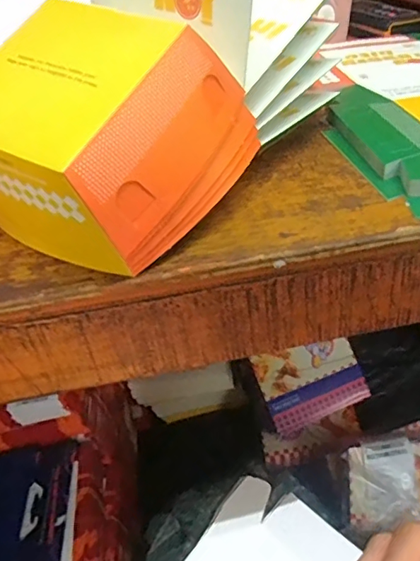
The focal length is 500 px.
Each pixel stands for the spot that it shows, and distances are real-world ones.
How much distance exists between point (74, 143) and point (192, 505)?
2.386 ft

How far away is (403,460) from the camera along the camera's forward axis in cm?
74.0

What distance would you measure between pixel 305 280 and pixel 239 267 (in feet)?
0.117

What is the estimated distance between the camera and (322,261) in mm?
243

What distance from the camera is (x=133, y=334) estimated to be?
0.260 meters

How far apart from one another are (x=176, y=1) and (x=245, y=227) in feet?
0.403

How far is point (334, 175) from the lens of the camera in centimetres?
29.5

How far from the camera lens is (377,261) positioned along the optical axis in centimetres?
24.6

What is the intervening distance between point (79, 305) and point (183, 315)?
4.8 cm

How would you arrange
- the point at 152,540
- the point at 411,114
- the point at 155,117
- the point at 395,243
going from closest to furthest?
the point at 155,117
the point at 395,243
the point at 411,114
the point at 152,540

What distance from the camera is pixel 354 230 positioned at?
0.809 feet

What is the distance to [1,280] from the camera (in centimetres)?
25.5

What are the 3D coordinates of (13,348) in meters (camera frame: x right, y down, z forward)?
(-0.091, 0.032, 0.258)

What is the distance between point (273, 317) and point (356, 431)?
67.4 centimetres

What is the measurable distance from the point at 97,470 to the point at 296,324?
61.4 cm

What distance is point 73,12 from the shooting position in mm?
249

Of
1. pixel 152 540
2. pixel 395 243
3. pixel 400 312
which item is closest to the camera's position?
pixel 395 243

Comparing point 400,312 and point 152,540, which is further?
point 152,540

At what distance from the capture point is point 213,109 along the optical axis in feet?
0.786

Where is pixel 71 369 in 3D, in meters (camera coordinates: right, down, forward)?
(-0.068, 0.045, 0.270)

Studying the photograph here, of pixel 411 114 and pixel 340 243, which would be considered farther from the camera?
pixel 411 114

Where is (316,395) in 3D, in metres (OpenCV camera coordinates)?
(0.187, 0.198, 0.860)
